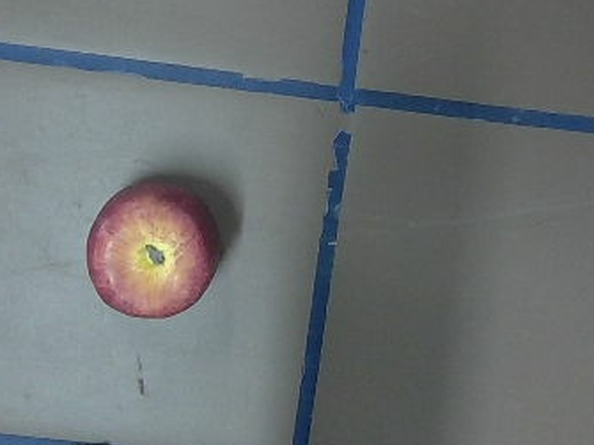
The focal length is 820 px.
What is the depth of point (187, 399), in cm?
51.0
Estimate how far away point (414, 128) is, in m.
0.495
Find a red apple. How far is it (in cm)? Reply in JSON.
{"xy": [155, 238], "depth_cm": 43.5}
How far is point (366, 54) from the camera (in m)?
0.489
